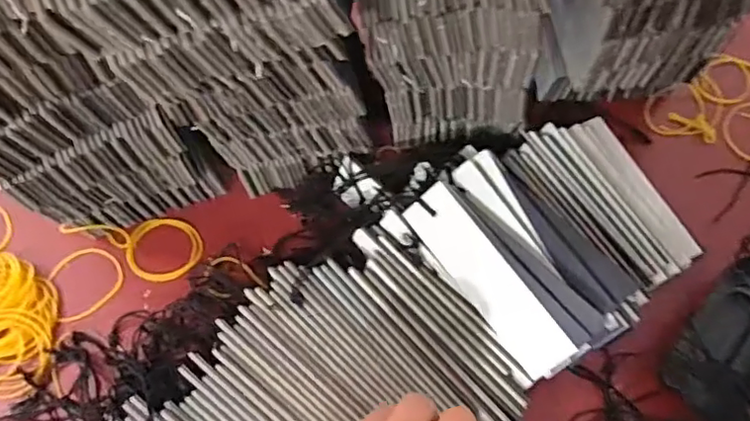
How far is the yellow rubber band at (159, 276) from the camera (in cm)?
39.7
